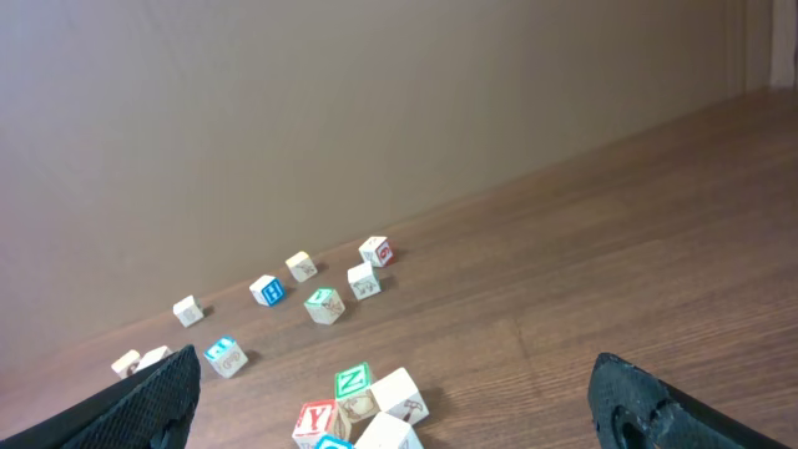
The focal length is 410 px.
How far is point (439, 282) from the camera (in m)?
0.459
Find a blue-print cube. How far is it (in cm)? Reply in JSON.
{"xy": [267, 288], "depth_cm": 54.8}
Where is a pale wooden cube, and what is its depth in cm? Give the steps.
Location: (397, 397)
Opposite edges: (386, 377), (413, 423)
Span in the image = sqrt((413 - 386)^2 + (423 - 377)^2) = 53 px
Real span: about 3.9 cm
Distance = focal length * real span / span in the image = 410 * 3.9 / 53 = 30.2 cm
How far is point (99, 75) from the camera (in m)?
0.523
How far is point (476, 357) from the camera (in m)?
0.343
